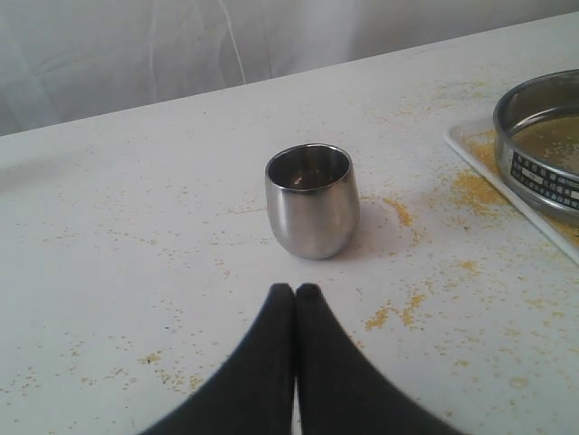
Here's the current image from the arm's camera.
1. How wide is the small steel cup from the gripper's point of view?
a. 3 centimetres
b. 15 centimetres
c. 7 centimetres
c
